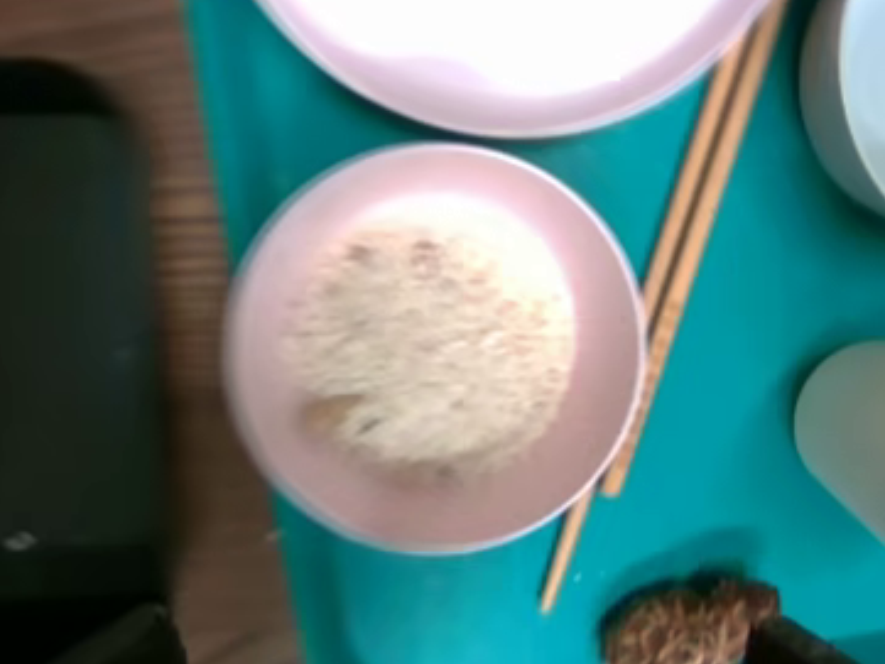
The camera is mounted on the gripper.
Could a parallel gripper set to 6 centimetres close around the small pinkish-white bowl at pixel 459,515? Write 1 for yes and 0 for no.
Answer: 0
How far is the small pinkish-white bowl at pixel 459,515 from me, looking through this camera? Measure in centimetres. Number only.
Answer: 25.4
